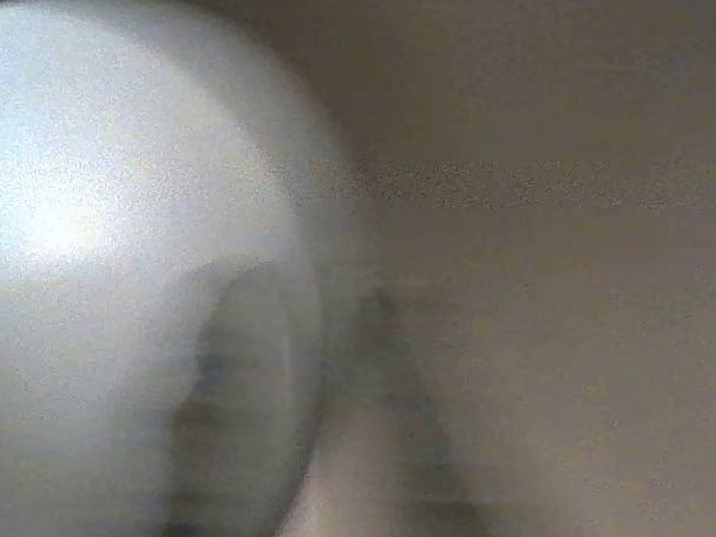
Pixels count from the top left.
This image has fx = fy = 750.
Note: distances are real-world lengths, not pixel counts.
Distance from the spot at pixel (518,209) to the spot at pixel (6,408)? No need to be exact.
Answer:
approximately 12 centimetres
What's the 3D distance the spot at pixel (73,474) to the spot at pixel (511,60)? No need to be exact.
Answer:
approximately 14 centimetres
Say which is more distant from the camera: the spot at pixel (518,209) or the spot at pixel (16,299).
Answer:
the spot at pixel (518,209)
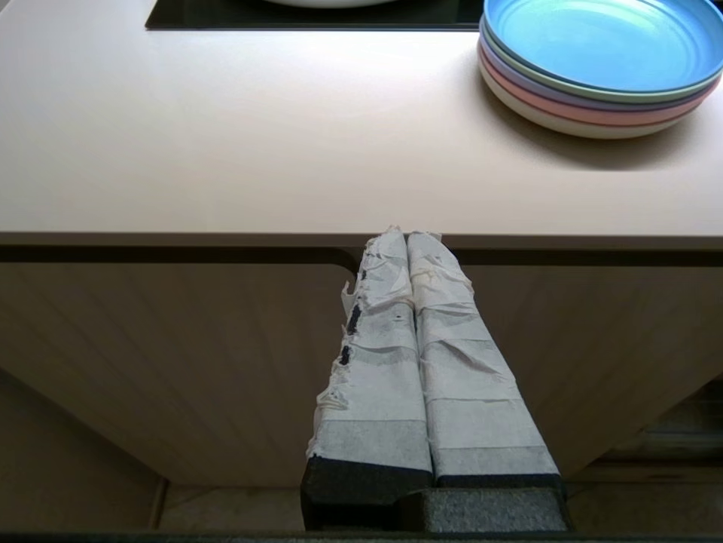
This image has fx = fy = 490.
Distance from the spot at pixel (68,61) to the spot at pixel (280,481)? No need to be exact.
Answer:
approximately 86 centimetres
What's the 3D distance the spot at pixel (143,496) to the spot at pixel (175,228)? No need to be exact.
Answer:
approximately 90 centimetres
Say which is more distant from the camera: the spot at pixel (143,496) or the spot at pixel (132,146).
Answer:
the spot at pixel (143,496)
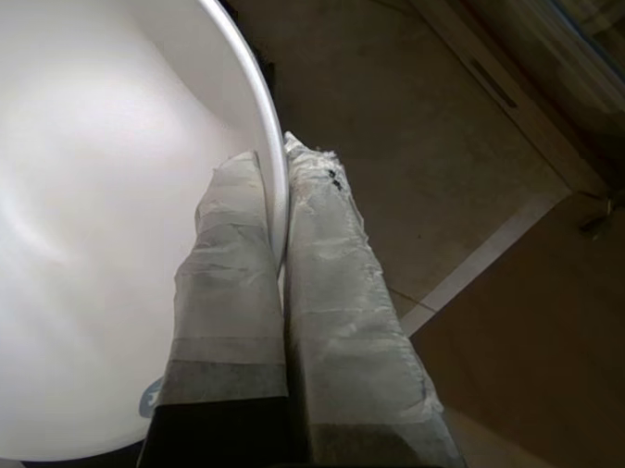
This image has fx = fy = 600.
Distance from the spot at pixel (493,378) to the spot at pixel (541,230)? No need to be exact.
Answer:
approximately 24 centimetres
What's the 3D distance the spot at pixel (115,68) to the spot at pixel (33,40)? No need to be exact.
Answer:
approximately 2 centimetres
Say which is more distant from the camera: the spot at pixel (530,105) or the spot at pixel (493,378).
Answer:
the spot at pixel (530,105)
